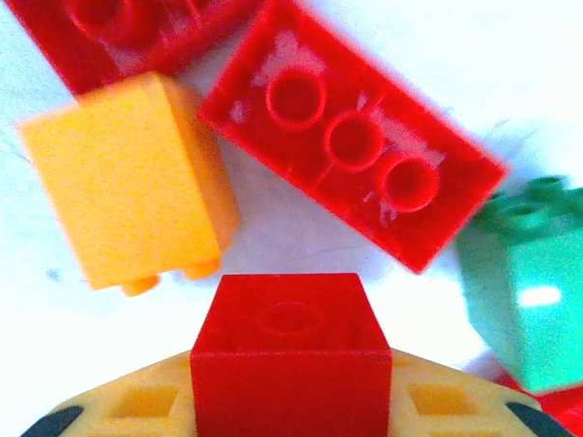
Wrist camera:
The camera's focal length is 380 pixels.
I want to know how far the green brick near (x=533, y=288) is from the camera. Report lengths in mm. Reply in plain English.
The z-distance from the camera to the green brick near (x=533, y=288) is 82 mm.
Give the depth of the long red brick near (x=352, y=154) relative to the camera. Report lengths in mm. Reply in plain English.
The distance from the camera to the long red brick near (x=352, y=154) is 87 mm.
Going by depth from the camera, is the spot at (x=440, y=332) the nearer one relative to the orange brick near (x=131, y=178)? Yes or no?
No.
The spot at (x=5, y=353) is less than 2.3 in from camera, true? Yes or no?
No.
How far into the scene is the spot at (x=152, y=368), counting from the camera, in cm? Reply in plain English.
In camera coordinates, the spot at (x=152, y=368) has a depth of 7.6 cm.
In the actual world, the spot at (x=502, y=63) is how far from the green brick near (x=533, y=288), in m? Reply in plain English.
Taking depth into account, the spot at (x=502, y=63) and the green brick near (x=533, y=288) are 0.059 m apart.
